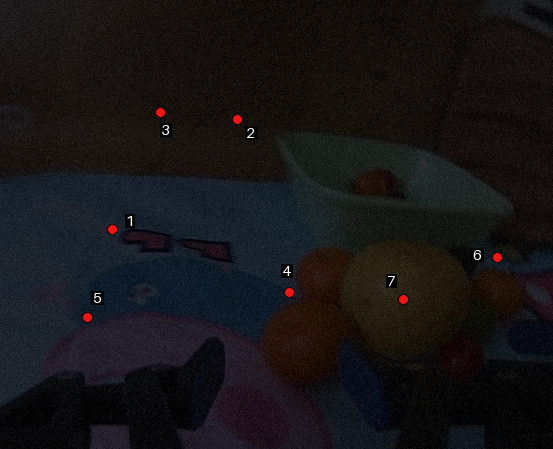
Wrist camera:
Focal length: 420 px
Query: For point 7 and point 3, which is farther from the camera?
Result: point 3
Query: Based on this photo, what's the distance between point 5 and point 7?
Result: 16.0 centimetres
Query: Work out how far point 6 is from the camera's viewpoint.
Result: 32.6 centimetres
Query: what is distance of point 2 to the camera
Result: 43.2 centimetres
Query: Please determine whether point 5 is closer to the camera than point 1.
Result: yes
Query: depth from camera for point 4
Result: 25.1 centimetres
